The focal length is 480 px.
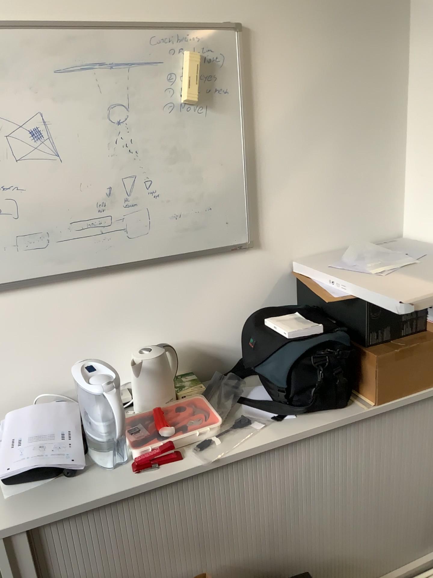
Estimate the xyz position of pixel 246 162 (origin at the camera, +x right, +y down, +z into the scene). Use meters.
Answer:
(0.10, -0.40, 1.61)

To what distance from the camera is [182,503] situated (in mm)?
1326

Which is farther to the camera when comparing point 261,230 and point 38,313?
point 261,230

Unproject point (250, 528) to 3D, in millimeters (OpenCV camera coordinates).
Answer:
(105, 738, 1442)

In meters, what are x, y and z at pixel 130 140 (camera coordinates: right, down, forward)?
(-0.25, -0.43, 1.43)

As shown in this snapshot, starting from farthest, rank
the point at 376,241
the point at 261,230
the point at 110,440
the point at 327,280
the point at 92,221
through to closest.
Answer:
the point at 376,241 → the point at 261,230 → the point at 327,280 → the point at 92,221 → the point at 110,440

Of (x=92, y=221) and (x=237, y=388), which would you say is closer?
(x=92, y=221)

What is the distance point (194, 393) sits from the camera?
158 centimetres

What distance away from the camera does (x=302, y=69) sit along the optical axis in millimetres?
1613

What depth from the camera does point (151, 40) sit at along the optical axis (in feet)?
4.54

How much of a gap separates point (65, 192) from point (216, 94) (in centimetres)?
56

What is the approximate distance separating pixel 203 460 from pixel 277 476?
27cm

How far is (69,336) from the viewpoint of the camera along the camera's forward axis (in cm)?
151

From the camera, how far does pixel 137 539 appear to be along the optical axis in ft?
4.26

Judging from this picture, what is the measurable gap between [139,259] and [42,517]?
30.0 inches

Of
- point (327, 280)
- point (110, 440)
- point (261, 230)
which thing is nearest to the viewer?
point (110, 440)

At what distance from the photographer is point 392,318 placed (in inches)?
59.9

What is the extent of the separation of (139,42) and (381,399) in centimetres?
130

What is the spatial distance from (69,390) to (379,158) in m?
1.39

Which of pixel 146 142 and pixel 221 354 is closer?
pixel 146 142

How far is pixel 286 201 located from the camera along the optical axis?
171 cm

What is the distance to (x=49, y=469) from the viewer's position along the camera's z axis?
1.29 meters

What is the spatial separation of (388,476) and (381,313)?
22.6 inches
